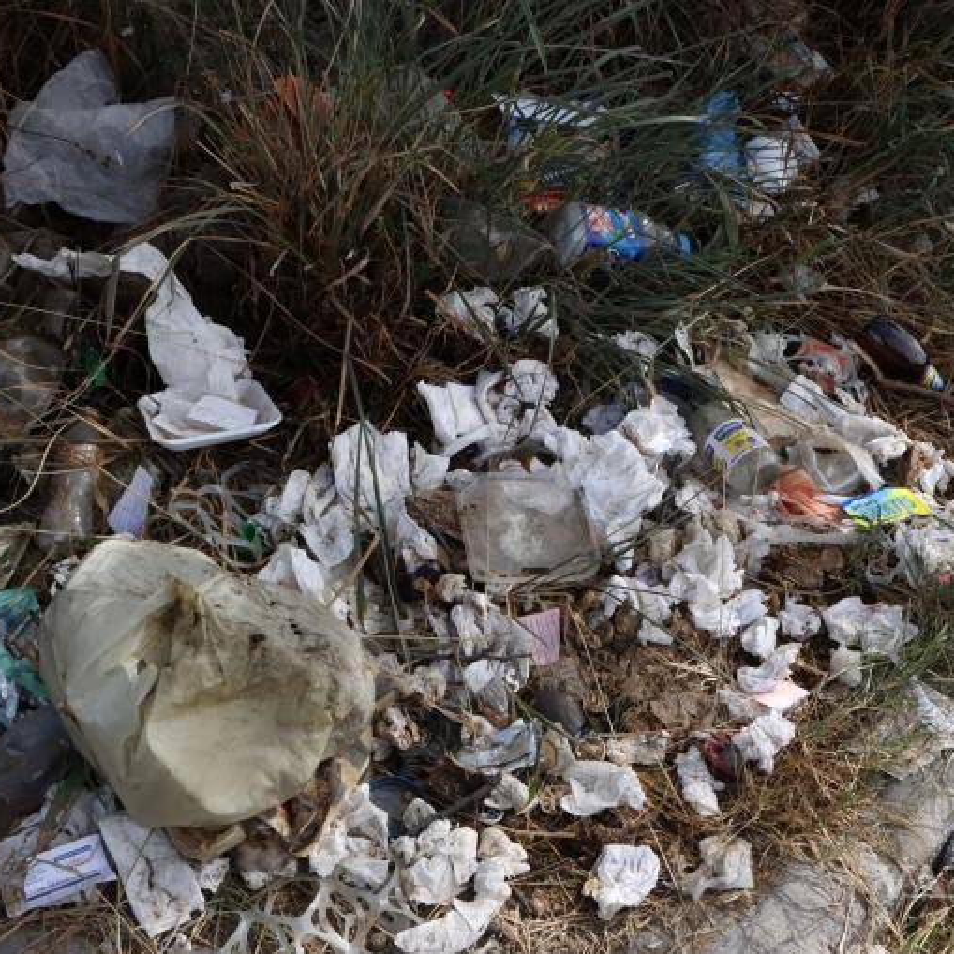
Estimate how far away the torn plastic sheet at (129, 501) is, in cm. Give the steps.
Edge pixels: (152, 470), (114, 535)
Physical size: about 12.3 cm
Size in pixels = sqrt((152 - 114)^2 + (535 - 470)^2) = 75 px
Focal length: about 1240 px
Distance from the camera = focal length * physical size / size in pixels = 1240 * 12.3 / 75 = 203.4 cm
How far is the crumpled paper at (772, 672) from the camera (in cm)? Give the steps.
Edge pixels: (736, 683), (801, 647)
Physical size: about 12.8 cm
Size in pixels = sqrt((801 - 736)^2 + (683 - 647)^2) = 74 px
Distance from the camera = focal length * physical size / size in pixels = 1240 * 12.8 / 74 = 214.5 cm
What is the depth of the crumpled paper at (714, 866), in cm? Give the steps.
Edge pixels: (682, 879), (754, 878)
Physical size: about 10.7 cm
Size in pixels = sqrt((754 - 682)^2 + (879 - 878)^2) = 72 px
Distance from the camera = focal length * physical size / size in pixels = 1240 * 10.7 / 72 = 184.3 cm
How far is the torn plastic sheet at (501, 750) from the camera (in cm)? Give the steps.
Edge pixels: (456, 764), (538, 724)
Physical size: about 14.0 cm
Size in pixels = sqrt((538 - 456)^2 + (764 - 724)^2) = 91 px
Distance from the camera = focal length * physical size / size in pixels = 1240 * 14.0 / 91 = 190.8 cm
